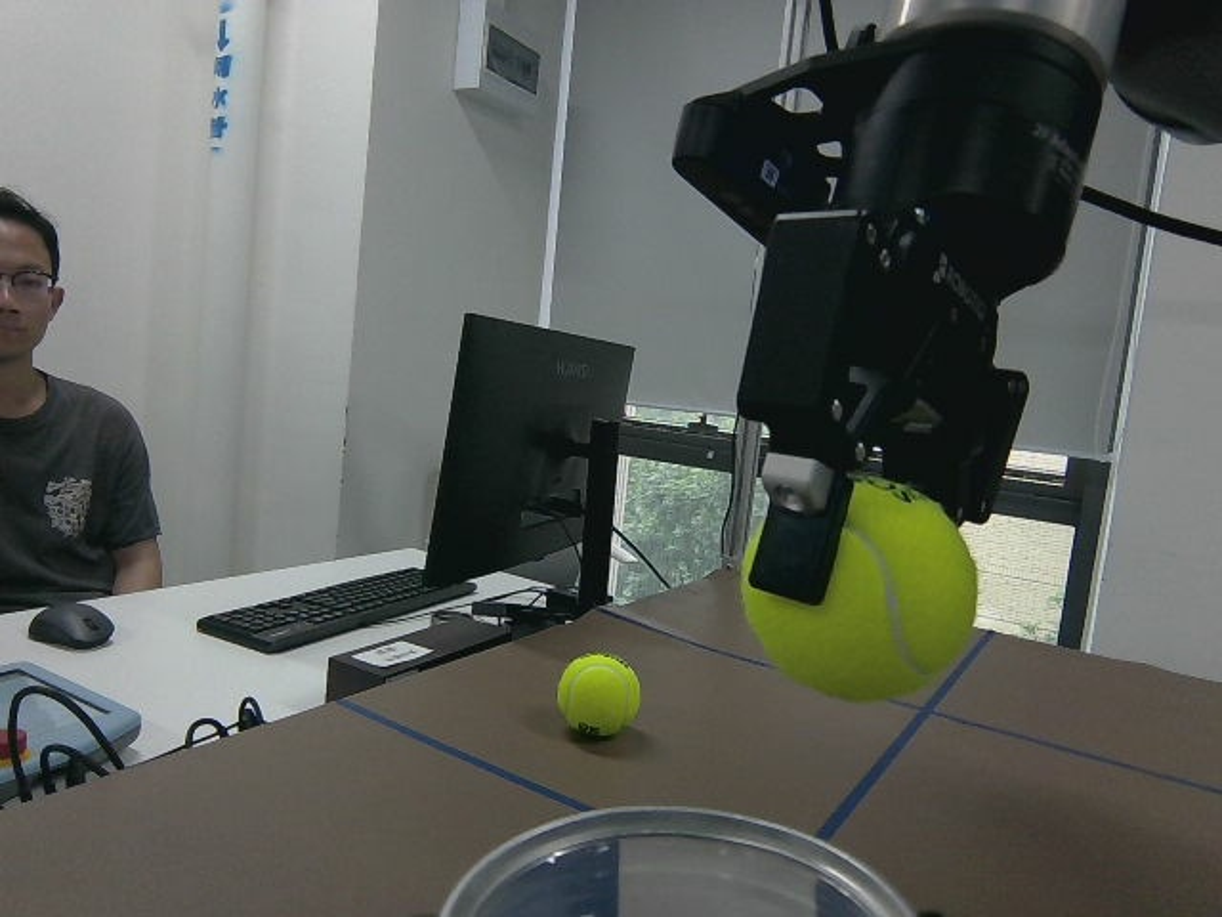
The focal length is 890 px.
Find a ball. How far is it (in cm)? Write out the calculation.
Position in the image: (892, 619)
Opposite edges: (766, 649), (964, 541)
Apparent span = √((964 − 766)² + (649 − 541)²) = 226 px
Physical span ≈ 6.9 cm
Distance from the camera = focal length × physical span / apparent span = 890 × 6.9 / 226 = 27.2 cm
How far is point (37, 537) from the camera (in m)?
1.411
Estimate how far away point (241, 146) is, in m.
2.272
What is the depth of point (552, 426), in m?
1.197
